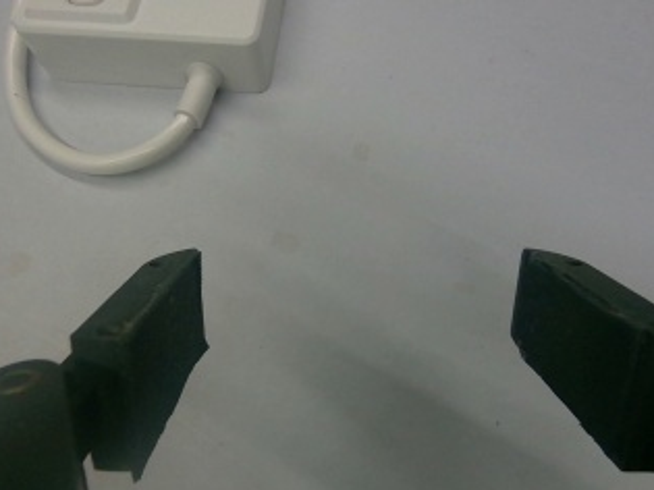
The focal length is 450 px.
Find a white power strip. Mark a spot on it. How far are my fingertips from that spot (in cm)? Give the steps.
Where the fingertips would meet: at (352, 275), depth ≈ 11.2 cm
White power strip: at (196, 46), depth ≈ 15.2 cm
Forward = object depth − fingertip depth = 15.2 − 11.2 = 4.0 cm
Right of the fingertips ≈ -5.0 cm
Down from the fingertips ≈ -7.5 cm
Total distance = √(forward² + right² + down²) = √(4.0² + (-5.0)² + (-7.5)²) = 9.9 cm
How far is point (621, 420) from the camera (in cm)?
6.7
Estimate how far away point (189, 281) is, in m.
0.09
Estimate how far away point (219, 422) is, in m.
0.13
